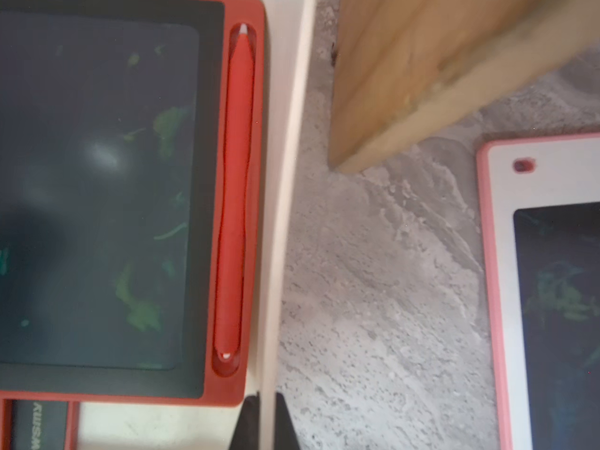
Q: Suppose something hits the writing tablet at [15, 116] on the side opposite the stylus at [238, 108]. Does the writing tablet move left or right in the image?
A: Right.
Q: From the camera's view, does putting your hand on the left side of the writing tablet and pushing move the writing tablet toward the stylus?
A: Yes.
